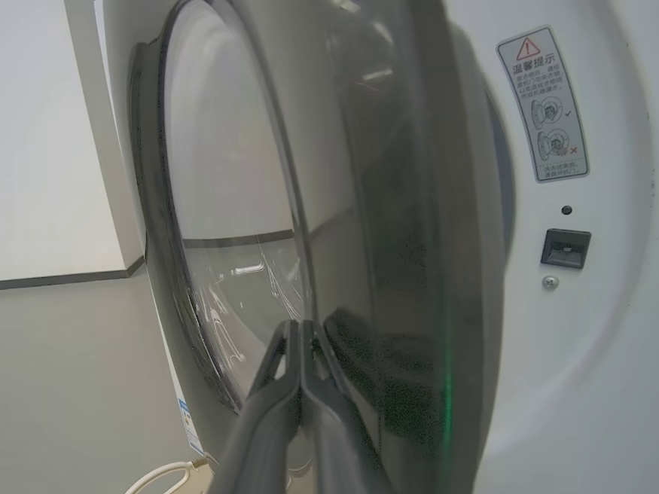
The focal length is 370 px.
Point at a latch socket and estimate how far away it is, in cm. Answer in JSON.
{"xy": [566, 249], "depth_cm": 19.2}
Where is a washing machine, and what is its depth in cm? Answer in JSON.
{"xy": [620, 362], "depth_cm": 17.9}
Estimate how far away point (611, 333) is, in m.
0.18
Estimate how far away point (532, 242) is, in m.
0.20
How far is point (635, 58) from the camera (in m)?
0.14
